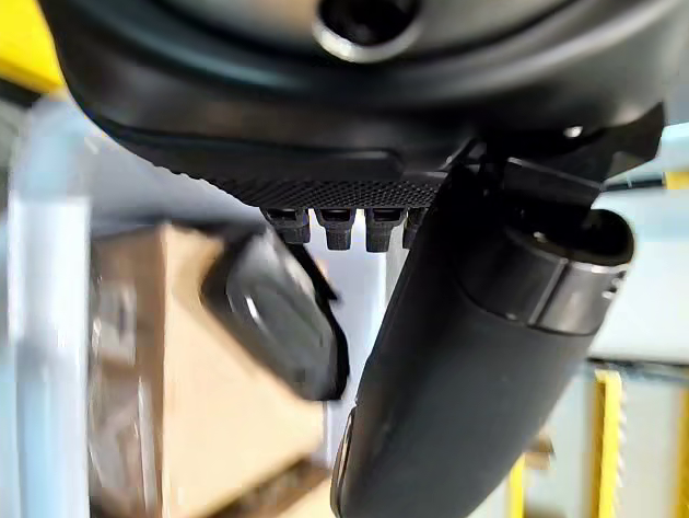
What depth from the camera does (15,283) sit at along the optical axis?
160 millimetres

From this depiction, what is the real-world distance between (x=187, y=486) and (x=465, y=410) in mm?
351

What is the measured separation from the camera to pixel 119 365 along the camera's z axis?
322mm

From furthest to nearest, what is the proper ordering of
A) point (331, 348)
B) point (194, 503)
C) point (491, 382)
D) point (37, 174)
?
point (331, 348) > point (194, 503) > point (37, 174) > point (491, 382)

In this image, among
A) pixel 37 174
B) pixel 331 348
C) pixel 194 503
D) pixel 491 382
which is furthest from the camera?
pixel 331 348

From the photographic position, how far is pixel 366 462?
0.275 ft

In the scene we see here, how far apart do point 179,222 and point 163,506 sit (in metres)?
0.257

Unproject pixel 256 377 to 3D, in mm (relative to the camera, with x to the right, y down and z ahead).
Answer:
(-100, 136, 382)

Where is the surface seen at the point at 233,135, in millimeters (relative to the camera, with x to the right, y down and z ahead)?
(-18, -21, 58)

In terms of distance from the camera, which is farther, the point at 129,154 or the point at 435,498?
the point at 129,154

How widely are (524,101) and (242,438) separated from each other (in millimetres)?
410

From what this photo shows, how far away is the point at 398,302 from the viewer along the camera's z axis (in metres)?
0.074

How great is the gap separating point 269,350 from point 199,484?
138mm

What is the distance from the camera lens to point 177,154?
0.063 meters

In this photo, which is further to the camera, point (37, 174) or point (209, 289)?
point (209, 289)

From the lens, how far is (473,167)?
0.060 metres

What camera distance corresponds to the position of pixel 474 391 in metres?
0.065

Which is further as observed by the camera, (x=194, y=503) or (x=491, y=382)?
(x=194, y=503)

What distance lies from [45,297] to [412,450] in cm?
18.4

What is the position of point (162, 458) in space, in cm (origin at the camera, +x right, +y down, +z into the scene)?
(-16.0, 17.6, 29.5)

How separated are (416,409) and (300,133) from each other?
60 mm

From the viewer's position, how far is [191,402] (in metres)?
0.319

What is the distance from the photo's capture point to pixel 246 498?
369mm
